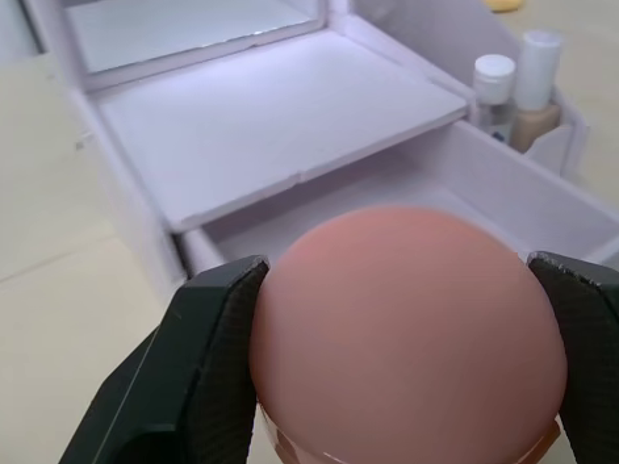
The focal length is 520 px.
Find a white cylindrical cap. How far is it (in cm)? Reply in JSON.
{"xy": [543, 46], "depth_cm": 30.6}
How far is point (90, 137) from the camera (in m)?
0.243
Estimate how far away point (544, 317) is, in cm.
8.3
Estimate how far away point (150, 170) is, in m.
0.216
